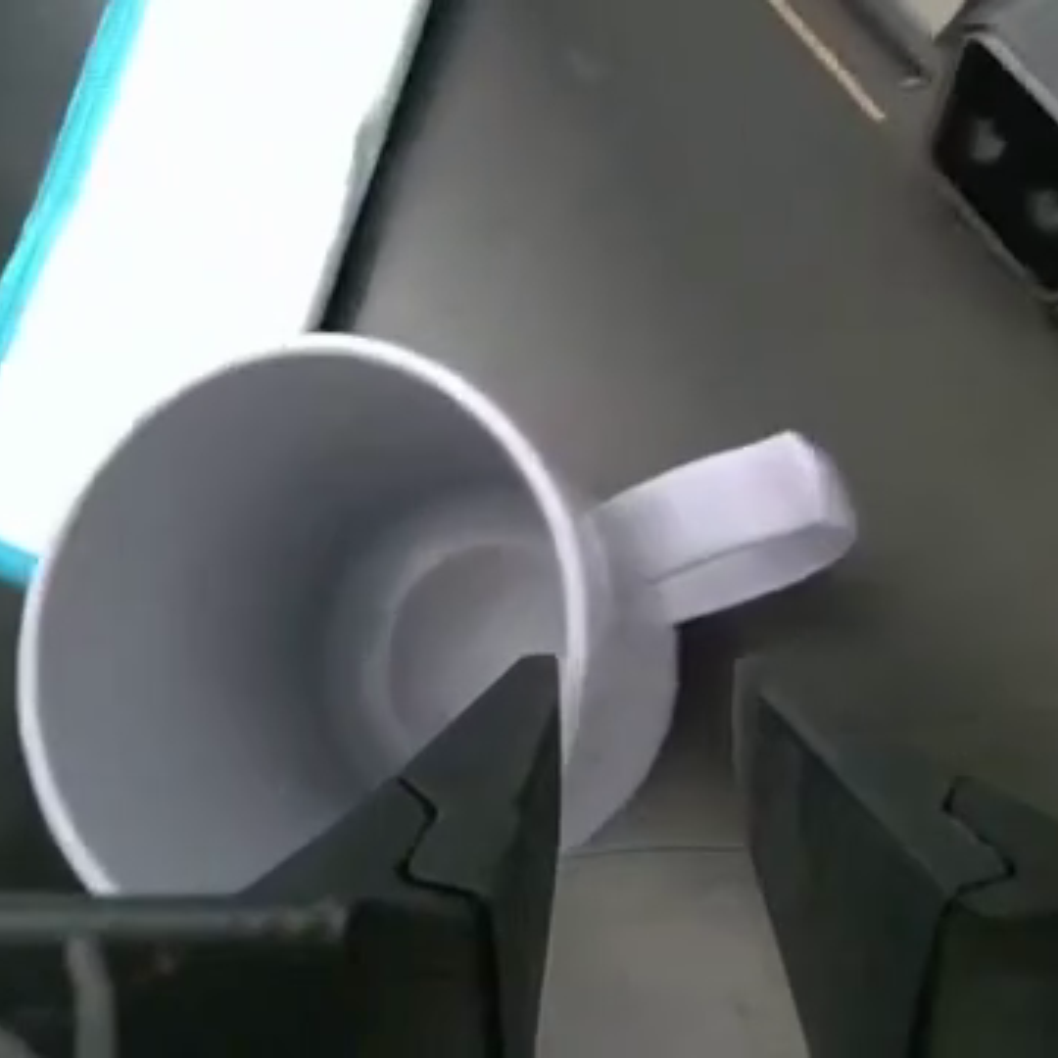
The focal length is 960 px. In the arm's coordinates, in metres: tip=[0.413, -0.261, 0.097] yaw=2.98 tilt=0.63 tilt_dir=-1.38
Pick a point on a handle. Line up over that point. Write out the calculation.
Handle: at (736, 524)
Going straight down, the gripper lands at: (728, 734)
Gap right in the image ~ 0.010 m
Gap up in the image ~ 0.024 m
Image right, in the arm's axes = (cos(yaw), sin(yaw)) = (cos(2.98), sin(2.98)) = (-0.987, 0.161)
Image up, in the arm's axes = (-sin(yaw), cos(yaw)) = (-0.161, -0.987)
Move = gap right * image right + gap up * image up = 0.010 * (-0.987, 0.161) + 0.024 * (-0.161, -0.987) = (-0.014, -0.022) m
Target = tip + move = (0.413, -0.261) + (-0.014, -0.022) = (0.399, -0.283) m
Length of the move = sqrt((-0.014)**2 + (-0.022)**2) = 0.026 m
Lined up before the move (within 0.02 m)? 0.026 >= 0.02, so no
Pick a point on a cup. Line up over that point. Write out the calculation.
Cup: at (330, 545)
Going straight down, the gripper lands at: (728, 734)
Gap right in the image ~ -0.074 m
Gap up in the image ~ 0.037 m
Image right, in the arm's axes = (cos(yaw), sin(yaw)) = (cos(2.98), sin(2.98)) = (-0.987, 0.161)
Image up, in the arm's axes = (-sin(yaw), cos(yaw)) = (-0.161, -0.987)
Move = gap right * image right + gap up * image up = -0.074 * (-0.987, 0.161) + 0.037 * (-0.161, -0.987) = (0.067, -0.048) m
Target = tip + move = (0.413, -0.261) + (0.067, -0.048) = (0.480, -0.309) m
Length of the move = sqrt(0.067**2 + (-0.048)**2) = 0.082 m
Lined up before the move (within 0.02 m)? 0.082 >= 0.02, so no
